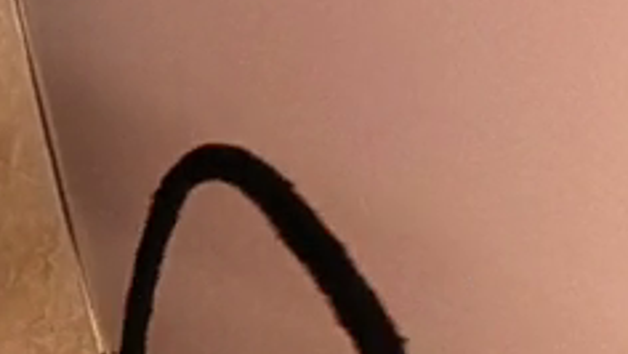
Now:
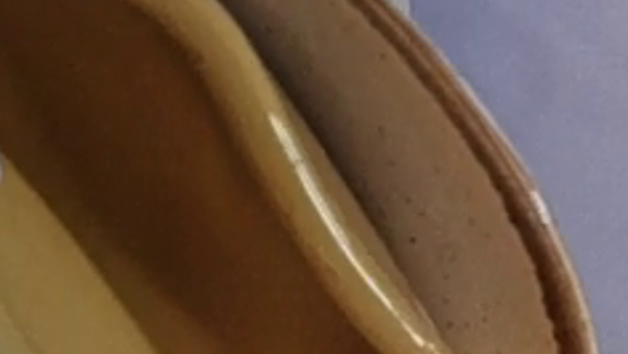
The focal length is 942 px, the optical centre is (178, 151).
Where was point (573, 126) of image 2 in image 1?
[224, 291]
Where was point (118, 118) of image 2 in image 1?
out of view
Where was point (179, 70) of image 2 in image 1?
out of view
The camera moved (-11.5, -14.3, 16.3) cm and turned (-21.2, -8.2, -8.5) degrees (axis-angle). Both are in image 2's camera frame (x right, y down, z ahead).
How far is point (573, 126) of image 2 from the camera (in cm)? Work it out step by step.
Match in image 1: (224, 291)
Lens distortion: too large to triangulate
Depth ≈ 60.8 cm
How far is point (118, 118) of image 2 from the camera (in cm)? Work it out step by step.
Match in image 1: out of view, so can't triangulate
Depth ≈ 9.3 cm
